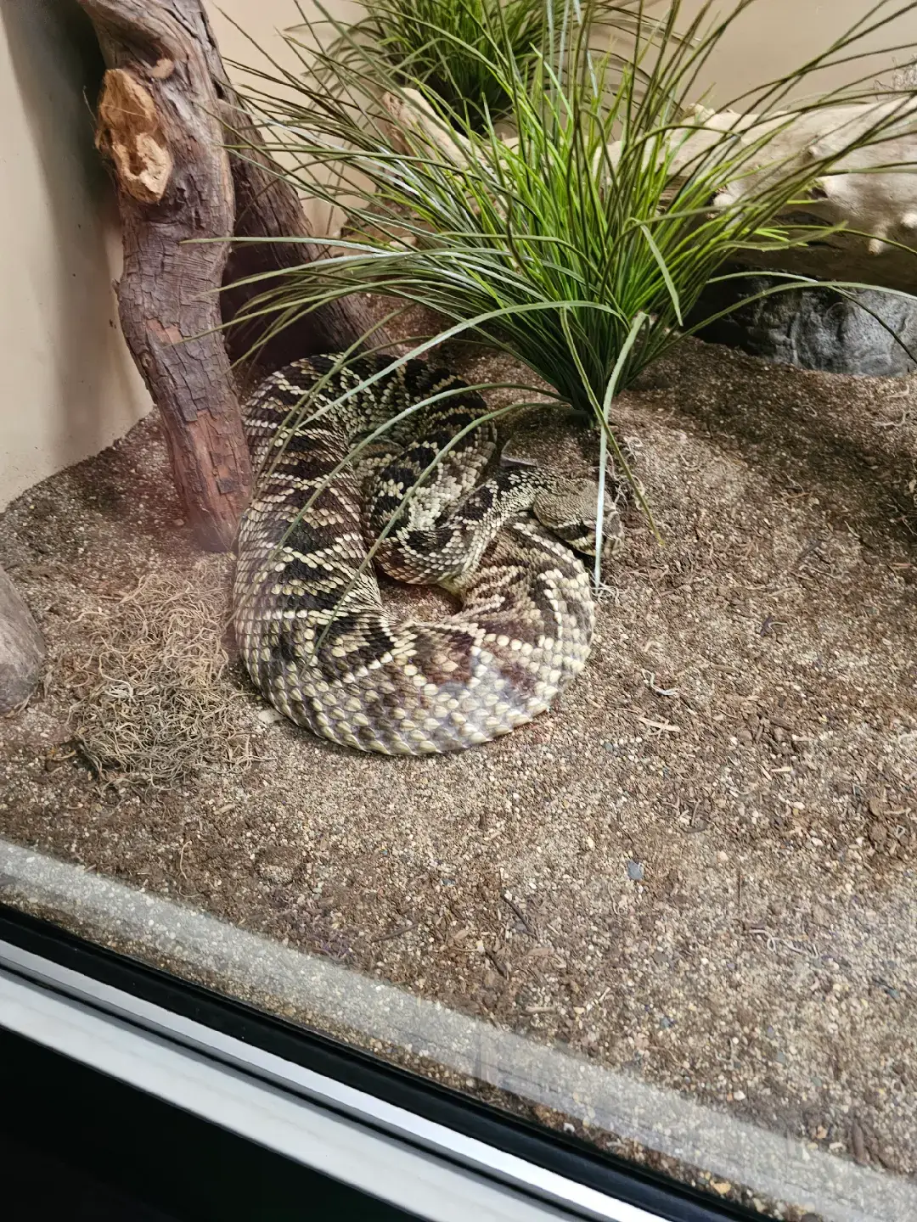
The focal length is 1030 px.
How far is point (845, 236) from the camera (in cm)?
85.9
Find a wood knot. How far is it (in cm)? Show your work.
Position in the image: (133, 137)
Edges: (113, 69), (153, 203)
Span in pixels = sqrt((153 - 113)^2 + (203 - 69)^2) = 140 px
Real span: about 10.3 cm
Depth = focal length * real span / span in pixels = 1030 * 10.3 / 140 = 75.8 cm
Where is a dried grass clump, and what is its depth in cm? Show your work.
Position in the image: (159, 682)
Edges: (149, 785), (169, 572)
Span in pixels = sqrt((169 - 149)^2 + (785 - 572)^2) = 214 px
Real span: about 15.6 cm
Depth = focal length * real span / span in pixels = 1030 * 15.6 / 214 = 75.1 cm
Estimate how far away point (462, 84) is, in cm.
94.9
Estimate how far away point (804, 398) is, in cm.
97.4
